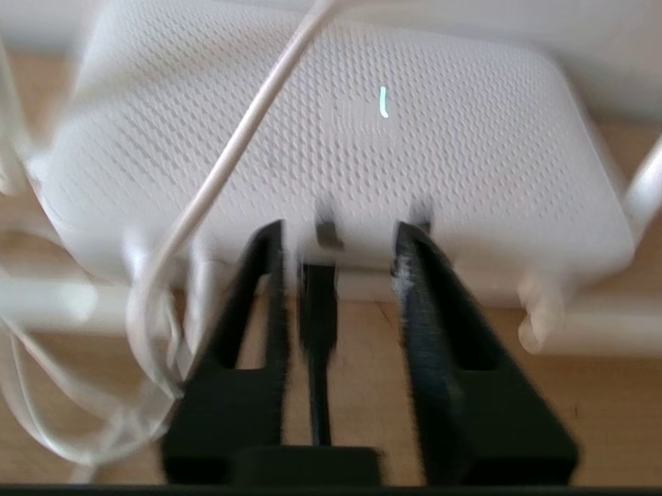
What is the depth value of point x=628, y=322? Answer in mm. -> 166 mm
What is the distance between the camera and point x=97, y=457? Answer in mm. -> 133 mm
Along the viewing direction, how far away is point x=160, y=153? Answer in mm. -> 150 mm
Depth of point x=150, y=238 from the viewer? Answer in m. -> 0.139 m
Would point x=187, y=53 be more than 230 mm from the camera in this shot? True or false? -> false
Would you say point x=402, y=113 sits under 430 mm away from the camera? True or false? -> true
